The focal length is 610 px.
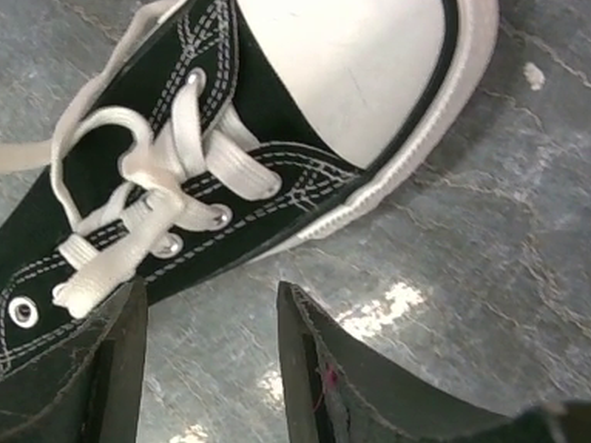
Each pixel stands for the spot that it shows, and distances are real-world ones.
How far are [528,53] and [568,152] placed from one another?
0.104 ft

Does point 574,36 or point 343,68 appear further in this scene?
point 574,36

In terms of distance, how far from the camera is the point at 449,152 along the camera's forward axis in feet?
0.658

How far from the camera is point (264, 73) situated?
0.543 feet

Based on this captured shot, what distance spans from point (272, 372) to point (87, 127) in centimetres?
11.6

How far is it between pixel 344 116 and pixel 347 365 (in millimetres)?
83

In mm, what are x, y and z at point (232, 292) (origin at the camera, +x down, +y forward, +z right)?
(28, 234, -25)

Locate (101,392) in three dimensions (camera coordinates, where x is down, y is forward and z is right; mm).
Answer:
(26, 88, -29)

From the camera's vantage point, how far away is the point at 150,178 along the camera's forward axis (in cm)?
16.2

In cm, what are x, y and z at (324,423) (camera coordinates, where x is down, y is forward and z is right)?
(2.9, 8.8, 0.4)

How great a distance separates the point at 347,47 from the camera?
0.158 metres

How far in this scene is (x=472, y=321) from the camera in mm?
209

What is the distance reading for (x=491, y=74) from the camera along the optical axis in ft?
0.631

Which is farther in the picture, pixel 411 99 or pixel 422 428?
pixel 411 99

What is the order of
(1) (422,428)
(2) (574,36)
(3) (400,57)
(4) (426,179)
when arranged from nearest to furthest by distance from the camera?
(1) (422,428), (3) (400,57), (2) (574,36), (4) (426,179)

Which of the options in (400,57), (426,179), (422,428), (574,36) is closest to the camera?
(422,428)

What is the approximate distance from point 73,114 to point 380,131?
0.102 m

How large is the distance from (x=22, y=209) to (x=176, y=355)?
0.087 metres

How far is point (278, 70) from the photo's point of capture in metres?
0.164

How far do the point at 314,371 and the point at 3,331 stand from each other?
12.4 cm

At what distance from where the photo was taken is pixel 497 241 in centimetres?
20.2

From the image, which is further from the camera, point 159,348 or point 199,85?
point 159,348

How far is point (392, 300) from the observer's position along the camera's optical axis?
0.709 feet
